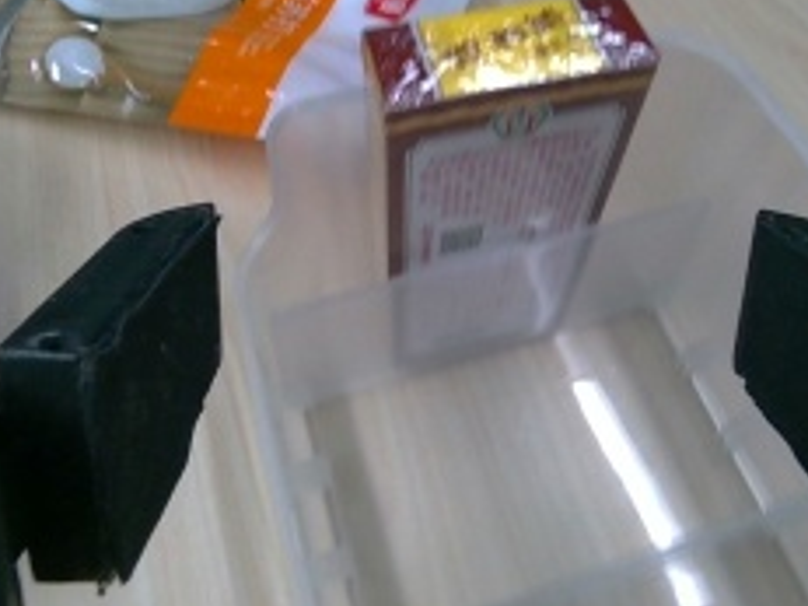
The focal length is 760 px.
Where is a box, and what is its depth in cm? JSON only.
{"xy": [505, 82], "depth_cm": 15.2}
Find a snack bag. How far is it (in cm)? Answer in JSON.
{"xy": [187, 19], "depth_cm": 31.0}
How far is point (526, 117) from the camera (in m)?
0.16
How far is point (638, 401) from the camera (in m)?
0.24
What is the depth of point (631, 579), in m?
0.17
